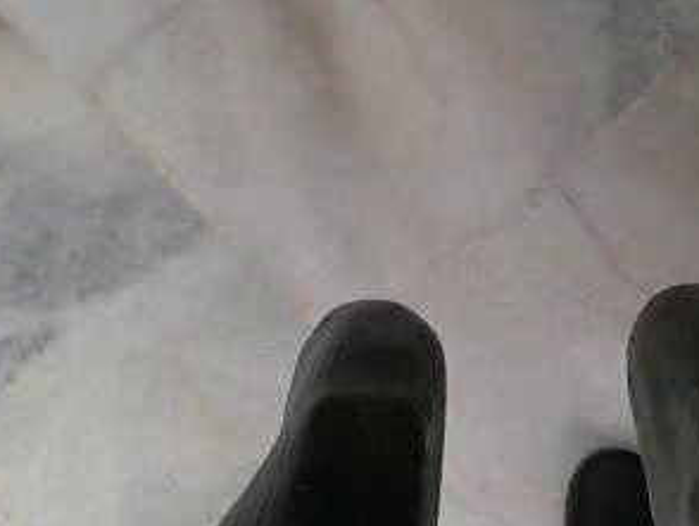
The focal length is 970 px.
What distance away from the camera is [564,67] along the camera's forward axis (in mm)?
671

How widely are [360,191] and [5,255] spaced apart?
26.1 centimetres

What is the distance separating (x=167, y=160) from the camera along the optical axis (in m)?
0.719

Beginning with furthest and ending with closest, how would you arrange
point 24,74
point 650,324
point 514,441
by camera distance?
point 24,74 → point 514,441 → point 650,324

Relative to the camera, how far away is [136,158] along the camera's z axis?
0.724m

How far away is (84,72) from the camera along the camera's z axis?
2.423ft

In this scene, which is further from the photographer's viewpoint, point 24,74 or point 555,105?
point 24,74

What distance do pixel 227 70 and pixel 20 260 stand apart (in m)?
0.202

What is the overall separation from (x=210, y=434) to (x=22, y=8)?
342 mm

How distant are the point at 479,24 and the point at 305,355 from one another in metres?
0.621

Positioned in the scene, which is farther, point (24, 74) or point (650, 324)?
point (24, 74)

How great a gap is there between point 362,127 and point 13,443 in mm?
335

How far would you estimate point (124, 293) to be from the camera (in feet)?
2.348

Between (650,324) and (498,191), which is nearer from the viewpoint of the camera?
(650,324)

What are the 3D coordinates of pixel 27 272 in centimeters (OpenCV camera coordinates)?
(-22.8, 0.7, 73.2)

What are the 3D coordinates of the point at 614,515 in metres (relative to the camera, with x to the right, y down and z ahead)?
(0.168, 0.161, 0.600)

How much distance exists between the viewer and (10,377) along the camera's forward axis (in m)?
0.727

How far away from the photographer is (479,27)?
685 mm

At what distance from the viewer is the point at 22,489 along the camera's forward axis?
71.8cm

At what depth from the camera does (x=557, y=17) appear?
26.58 inches

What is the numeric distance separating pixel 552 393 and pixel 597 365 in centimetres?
3.7

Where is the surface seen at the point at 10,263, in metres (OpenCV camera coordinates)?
(-0.241, 0.001, 0.735)

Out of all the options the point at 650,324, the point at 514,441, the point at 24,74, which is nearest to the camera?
the point at 650,324
